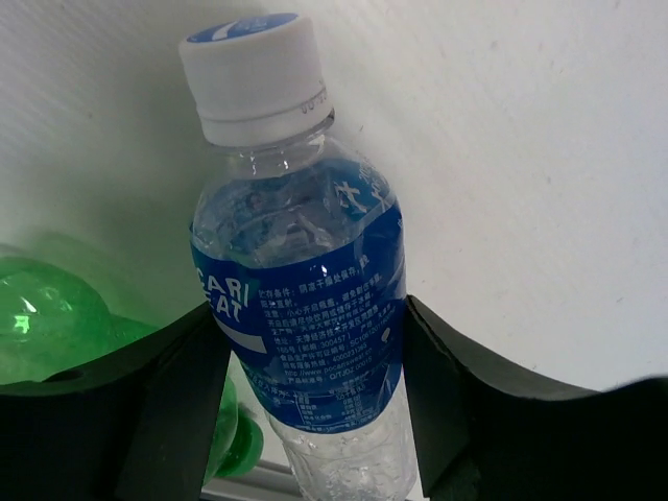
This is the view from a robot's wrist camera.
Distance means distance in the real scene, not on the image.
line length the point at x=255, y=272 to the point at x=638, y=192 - 18.4 cm
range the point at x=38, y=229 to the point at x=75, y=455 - 10.3 cm
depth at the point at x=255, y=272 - 9.6 cm
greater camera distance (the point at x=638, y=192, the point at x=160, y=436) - the point at x=638, y=192
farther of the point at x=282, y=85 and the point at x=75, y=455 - the point at x=282, y=85
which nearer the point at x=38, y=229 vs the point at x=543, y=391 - the point at x=543, y=391
